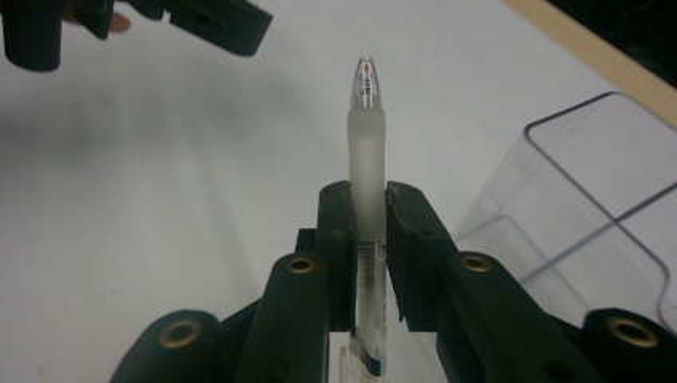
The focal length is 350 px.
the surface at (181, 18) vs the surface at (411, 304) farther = The surface at (181, 18).
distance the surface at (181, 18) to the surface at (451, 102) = 21.1cm.
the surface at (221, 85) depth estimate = 27.8cm.
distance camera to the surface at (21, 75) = 26.7cm.
